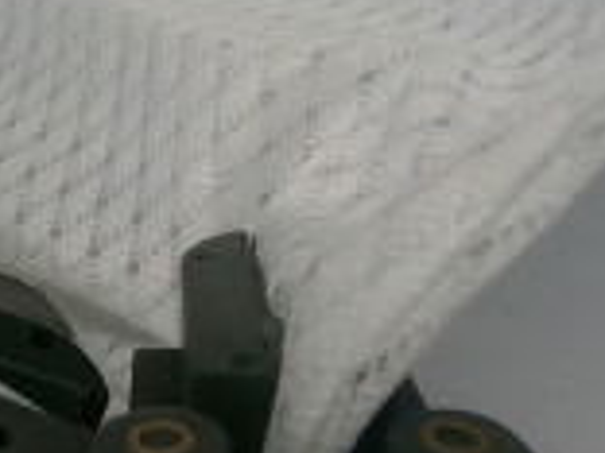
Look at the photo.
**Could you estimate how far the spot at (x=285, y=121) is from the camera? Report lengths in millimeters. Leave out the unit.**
126

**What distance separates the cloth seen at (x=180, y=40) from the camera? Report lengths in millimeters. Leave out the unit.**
147

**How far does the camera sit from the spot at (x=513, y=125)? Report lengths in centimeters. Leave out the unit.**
10.4

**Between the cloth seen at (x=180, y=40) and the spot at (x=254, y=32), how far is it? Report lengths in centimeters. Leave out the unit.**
1.4

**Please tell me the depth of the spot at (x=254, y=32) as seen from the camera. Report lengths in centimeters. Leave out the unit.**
14.2

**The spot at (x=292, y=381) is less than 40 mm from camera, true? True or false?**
false

